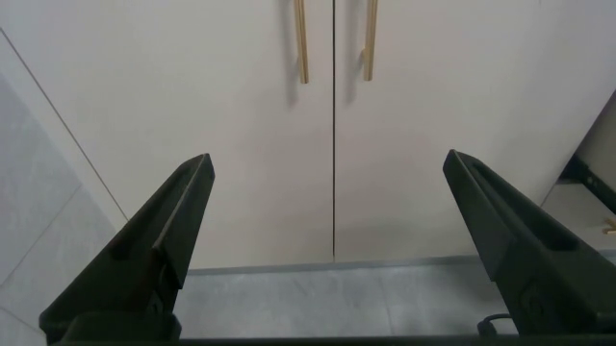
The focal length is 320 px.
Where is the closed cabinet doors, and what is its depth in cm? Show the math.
Position in the image: (434, 144)
Opposite edges: (336, 130), (588, 130)
Size in pixels = 588 - 336 = 252 px
Physical size ~ 44.1 cm
Distance from the camera = focal length * physical size / size in pixels = 320 * 44.1 / 252 = 56.0 cm
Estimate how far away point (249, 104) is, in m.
0.484
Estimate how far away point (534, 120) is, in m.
0.524
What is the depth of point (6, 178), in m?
0.402
